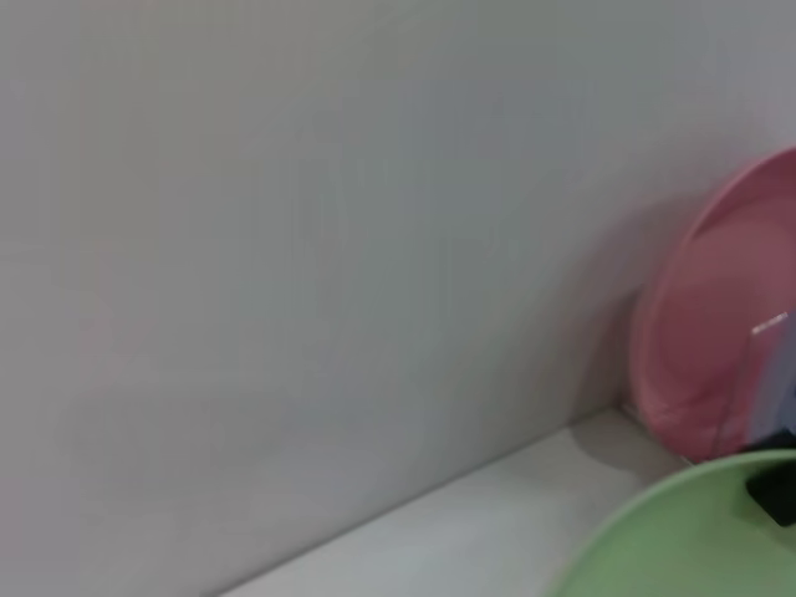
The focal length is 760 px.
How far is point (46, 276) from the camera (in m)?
0.277
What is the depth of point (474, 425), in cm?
45.4
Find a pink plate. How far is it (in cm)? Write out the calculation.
Location: (717, 336)
Endpoints: (665, 444), (769, 158)
Size in the image = √((769 − 665)² + (444 − 158)²) = 304 px
Physical size ≈ 17.0 cm
Depth = focal length × physical size ÷ size in the image = 760 × 17.0 ÷ 304 = 42.5 cm
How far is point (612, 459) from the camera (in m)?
0.480
